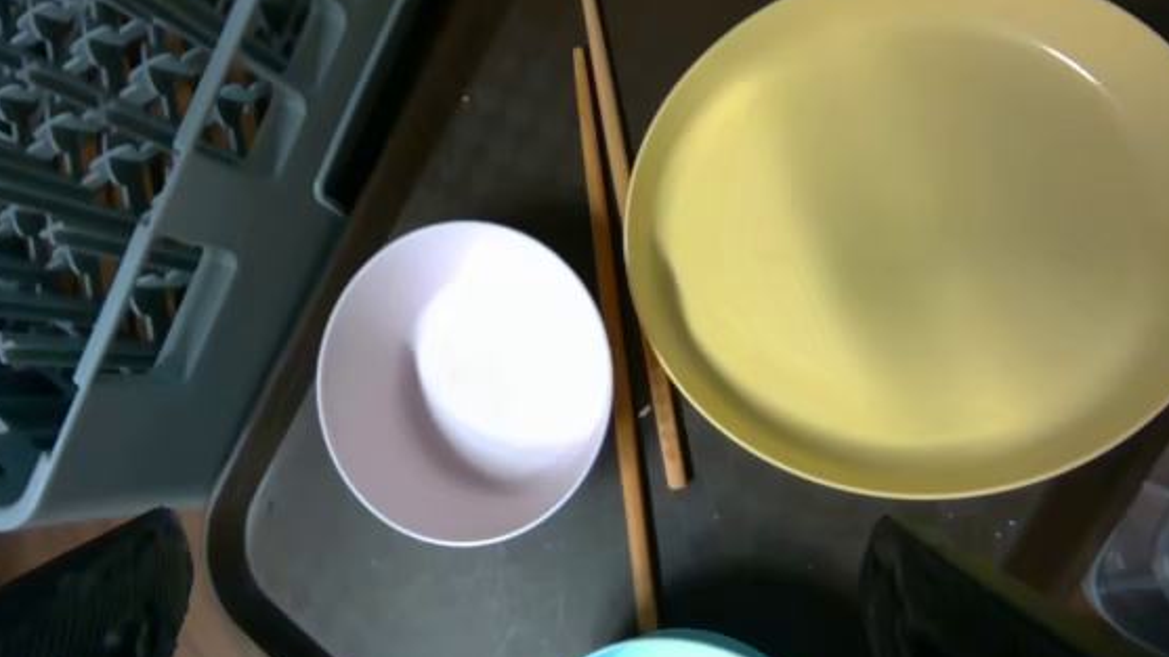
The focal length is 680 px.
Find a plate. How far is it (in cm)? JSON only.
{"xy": [911, 223], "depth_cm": 24.6}
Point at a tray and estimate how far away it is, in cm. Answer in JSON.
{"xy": [393, 620], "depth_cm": 30.2}
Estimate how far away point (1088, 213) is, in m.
0.227
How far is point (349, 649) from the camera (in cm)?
30.8
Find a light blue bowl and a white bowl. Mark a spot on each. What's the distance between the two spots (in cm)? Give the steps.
Light blue bowl: at (664, 653), depth ≈ 23.7 cm
White bowl: at (464, 357), depth ≈ 29.8 cm
Offset in the image plane ≈ 12.5 cm
Depth offset = 29.8 − 23.7 = 6.1 cm
Straight-line distance = √(offset in the image plane² + depth offset²) = √(12.5² + 6.1²) = 13.9 cm
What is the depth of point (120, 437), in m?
0.271
